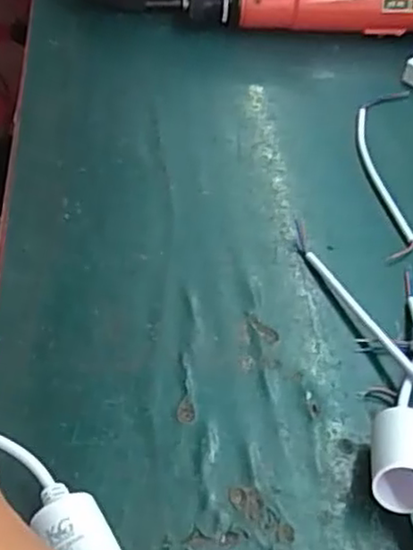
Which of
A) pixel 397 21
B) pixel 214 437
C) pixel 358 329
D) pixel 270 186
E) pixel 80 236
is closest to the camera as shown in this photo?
pixel 214 437

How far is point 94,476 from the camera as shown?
0.996 ft

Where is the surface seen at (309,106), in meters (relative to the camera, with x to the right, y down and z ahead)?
(0.081, -0.131, 0.550)

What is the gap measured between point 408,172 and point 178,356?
0.792 ft

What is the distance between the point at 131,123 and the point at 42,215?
0.115 metres

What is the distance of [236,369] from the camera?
1.161 feet

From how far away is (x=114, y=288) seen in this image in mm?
384

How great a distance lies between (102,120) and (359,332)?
0.249 metres

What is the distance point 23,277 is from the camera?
389 mm

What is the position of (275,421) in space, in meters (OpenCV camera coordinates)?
(0.034, 0.073, 0.333)

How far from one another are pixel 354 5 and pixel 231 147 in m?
0.215

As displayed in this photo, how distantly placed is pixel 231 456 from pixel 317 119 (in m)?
0.306

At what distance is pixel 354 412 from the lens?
0.341 meters

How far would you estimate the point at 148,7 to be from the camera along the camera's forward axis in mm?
619

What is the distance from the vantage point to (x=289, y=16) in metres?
0.614

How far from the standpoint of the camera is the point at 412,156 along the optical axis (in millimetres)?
511

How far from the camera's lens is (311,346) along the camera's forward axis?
36.9cm

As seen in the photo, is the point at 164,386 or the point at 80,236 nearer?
the point at 164,386

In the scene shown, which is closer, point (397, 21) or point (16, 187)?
point (16, 187)

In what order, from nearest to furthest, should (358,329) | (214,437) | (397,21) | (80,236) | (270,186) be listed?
(214,437) < (358,329) < (80,236) < (270,186) < (397,21)

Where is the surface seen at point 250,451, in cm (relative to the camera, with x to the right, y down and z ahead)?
(2.1, 8.5, 32.1)

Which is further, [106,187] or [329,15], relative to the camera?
[329,15]

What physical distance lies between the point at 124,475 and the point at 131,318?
9.4 centimetres
